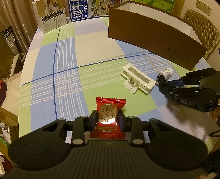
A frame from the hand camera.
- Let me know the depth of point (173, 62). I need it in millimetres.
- That's 304 mm.
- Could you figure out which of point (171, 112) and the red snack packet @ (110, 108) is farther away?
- The farther one is point (171, 112).
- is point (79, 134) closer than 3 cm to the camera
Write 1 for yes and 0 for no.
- 0
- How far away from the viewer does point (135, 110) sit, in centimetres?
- Point (135, 110) sits about 21.3 cm away.
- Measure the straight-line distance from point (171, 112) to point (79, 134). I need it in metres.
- approx 0.225 m
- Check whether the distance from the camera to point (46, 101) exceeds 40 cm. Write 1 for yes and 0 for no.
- 0
